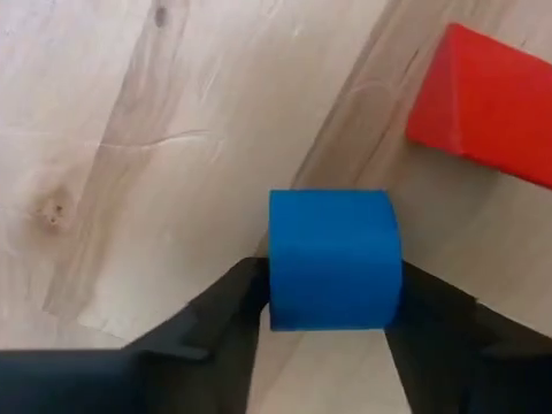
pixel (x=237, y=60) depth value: 78 mm
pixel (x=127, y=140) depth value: 83 mm
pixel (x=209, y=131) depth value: 82 mm
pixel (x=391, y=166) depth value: 86 mm
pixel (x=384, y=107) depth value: 82 mm
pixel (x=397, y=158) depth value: 86 mm
